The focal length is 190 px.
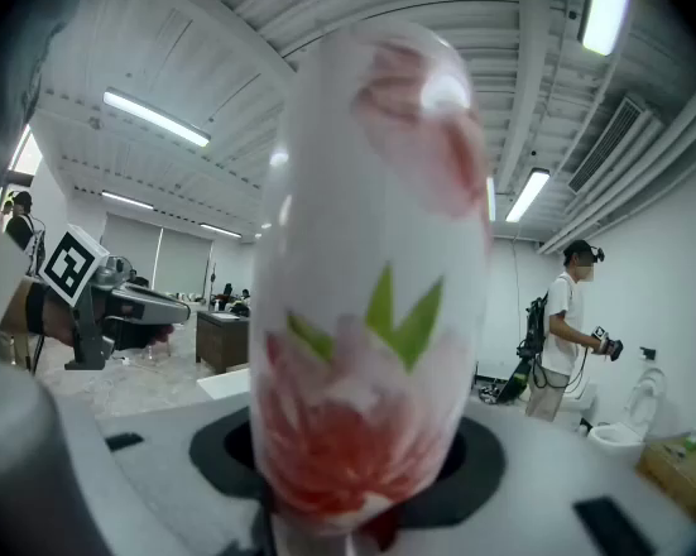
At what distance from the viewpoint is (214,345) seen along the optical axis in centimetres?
193.9

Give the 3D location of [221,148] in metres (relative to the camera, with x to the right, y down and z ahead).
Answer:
(-1.599, -1.683, 1.958)

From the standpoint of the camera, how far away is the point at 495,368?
280.1 centimetres

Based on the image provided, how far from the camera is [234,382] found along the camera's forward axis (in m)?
1.058

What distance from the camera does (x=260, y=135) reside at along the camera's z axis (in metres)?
1.816

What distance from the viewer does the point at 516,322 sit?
9.189ft

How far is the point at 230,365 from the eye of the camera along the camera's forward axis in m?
1.950

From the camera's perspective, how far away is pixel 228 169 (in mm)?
2437

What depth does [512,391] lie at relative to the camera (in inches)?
79.87

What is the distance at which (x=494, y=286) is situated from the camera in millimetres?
3131
